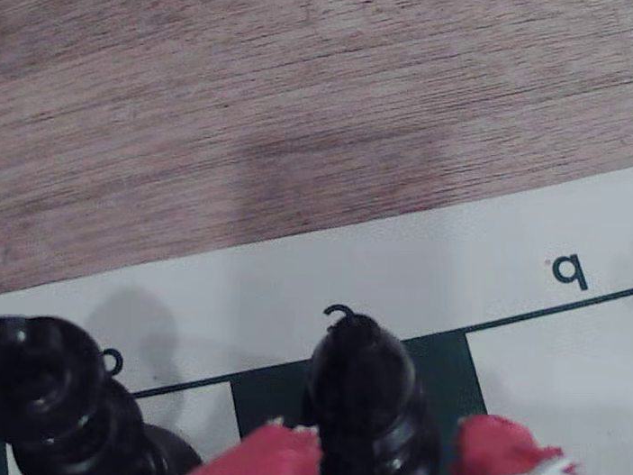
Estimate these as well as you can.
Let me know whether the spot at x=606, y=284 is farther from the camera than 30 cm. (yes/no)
no
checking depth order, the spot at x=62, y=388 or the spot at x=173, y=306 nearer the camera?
the spot at x=62, y=388
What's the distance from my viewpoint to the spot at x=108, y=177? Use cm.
19.3 cm
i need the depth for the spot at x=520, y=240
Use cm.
18.0 cm
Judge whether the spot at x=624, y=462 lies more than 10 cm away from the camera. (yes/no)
yes
